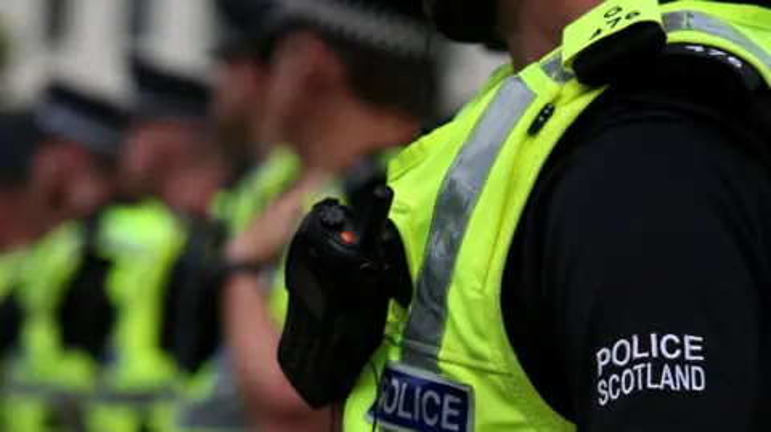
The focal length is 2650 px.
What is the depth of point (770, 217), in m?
2.141
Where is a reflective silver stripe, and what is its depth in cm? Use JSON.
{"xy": [456, 219], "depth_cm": 226.6}
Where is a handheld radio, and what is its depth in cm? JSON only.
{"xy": [334, 297], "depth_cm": 232.5}
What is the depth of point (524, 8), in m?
2.401
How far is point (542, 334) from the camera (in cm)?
219.3
